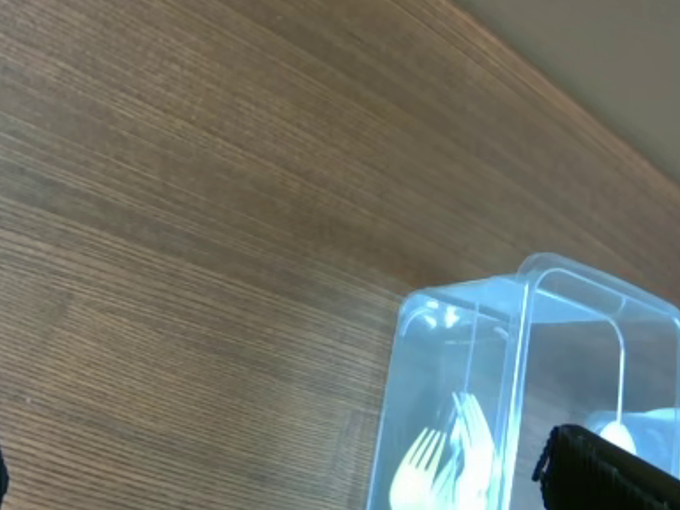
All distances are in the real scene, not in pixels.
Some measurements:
[request] Any idea how far pixel <2, 353> is from pixel <336, 27>?
[reply] 25.6 centimetres
[request] Guess how far pixel <610, 300> is from the lens.
[reply] 31.0 centimetres
[request] which of pixel <573, 179> and pixel <447, 256> does the camera see from farther away
[reply] pixel <573, 179>
